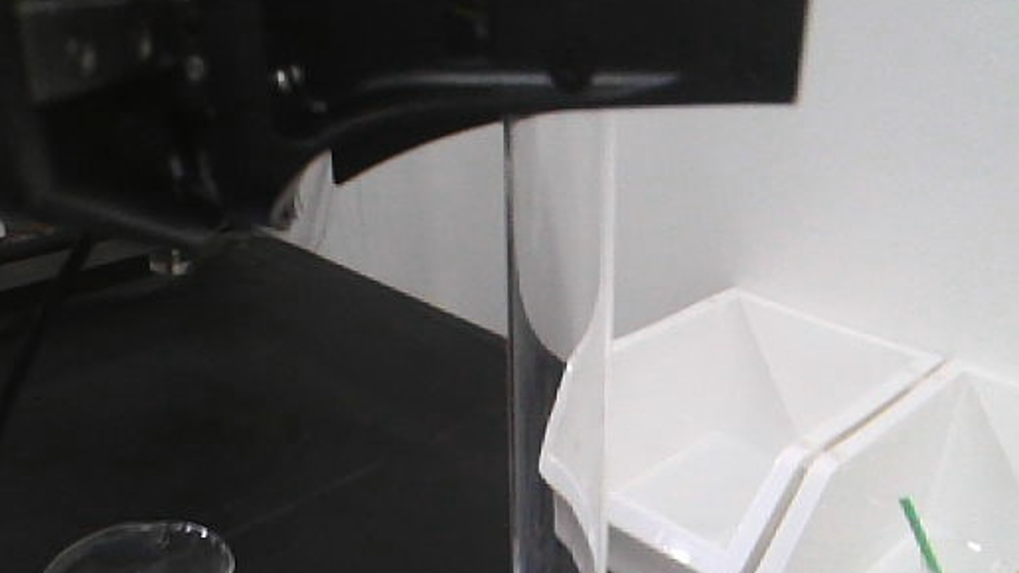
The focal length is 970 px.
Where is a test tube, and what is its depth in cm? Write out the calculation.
Pixel: (559, 157)
Opposite edges: (512, 484), (603, 484)
Span in pixels = 603 - 512 = 91 px
Real span ≈ 1.4 cm
Distance = focal length × real span / span in pixels = 970 × 1.4 / 91 = 14.9 cm
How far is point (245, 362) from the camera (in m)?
0.824
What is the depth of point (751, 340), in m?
0.703
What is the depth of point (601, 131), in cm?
13.7
